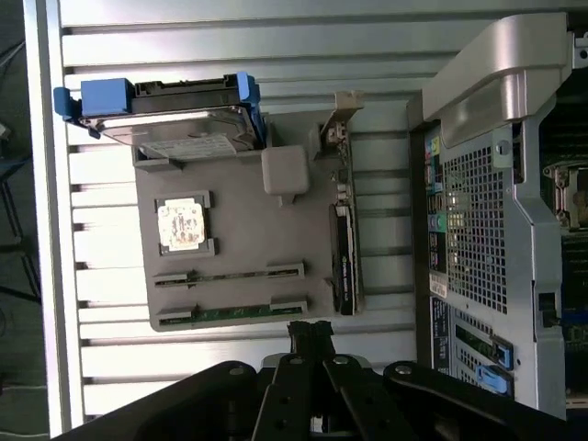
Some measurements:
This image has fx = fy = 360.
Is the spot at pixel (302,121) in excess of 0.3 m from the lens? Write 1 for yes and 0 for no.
1
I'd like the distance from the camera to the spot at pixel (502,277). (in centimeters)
Its depth is about 23.4 cm.
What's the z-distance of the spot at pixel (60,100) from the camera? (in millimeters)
Estimated at 203 mm.
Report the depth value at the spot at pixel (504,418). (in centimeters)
Roughly 7.9 cm.
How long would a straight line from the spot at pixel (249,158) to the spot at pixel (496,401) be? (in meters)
Close to 0.288 m.
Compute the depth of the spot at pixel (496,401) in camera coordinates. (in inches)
About 3.4 in.
